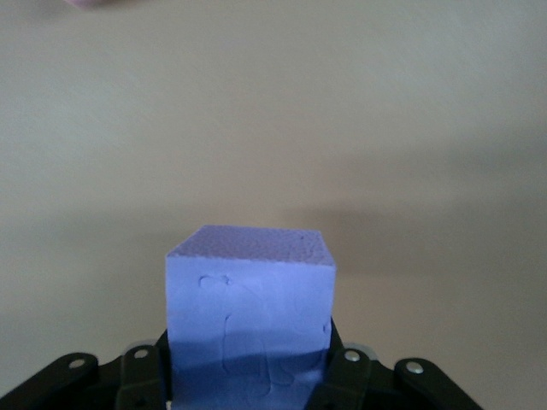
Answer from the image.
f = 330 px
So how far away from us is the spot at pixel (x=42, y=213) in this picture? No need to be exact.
approximately 27 centimetres

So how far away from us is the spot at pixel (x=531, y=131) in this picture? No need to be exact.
approximately 25 centimetres

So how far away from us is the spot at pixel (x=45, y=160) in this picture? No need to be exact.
approximately 26 centimetres

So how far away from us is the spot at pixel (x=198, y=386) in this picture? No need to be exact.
approximately 12 centimetres

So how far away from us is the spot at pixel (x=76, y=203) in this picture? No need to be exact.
approximately 27 centimetres

